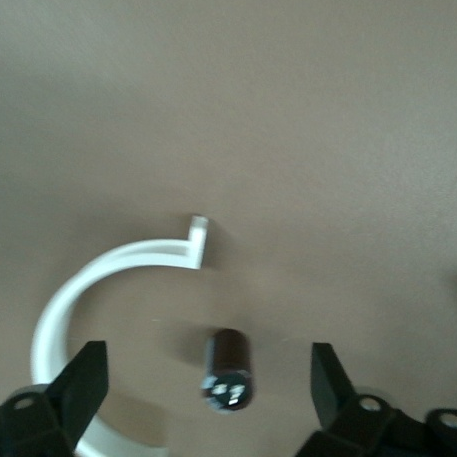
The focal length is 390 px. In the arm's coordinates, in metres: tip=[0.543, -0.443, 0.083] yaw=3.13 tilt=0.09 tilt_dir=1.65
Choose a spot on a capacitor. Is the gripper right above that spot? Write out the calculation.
Capacitor: at (230, 368)
Going straight down, the gripper lands at: (216, 294)
Error right in the picture ~ 0.008 m
Error up in the picture ~ -0.028 m
Picture right, in the arm's axes = (cos(yaw), sin(yaw)) = (cos(3.13), sin(3.13)) = (-1.000, 0.012)
Picture up, in the arm's axes = (-sin(yaw), cos(yaw)) = (-0.012, -1.000)
Move = error right * picture right + error up * picture up = 0.008 * (-1.000, 0.012) + (-0.028) * (-0.012, -1.000) = (-0.008, 0.028) m
New position = tip + move = (0.543, -0.443) + (-0.008, 0.028) = (0.535, -0.415) m
Distance to move = sqrt((-0.008)**2 + 0.028**2) = 0.029 m
Lined up (within 0.02 m)? 0.029 >= 0.02, so no
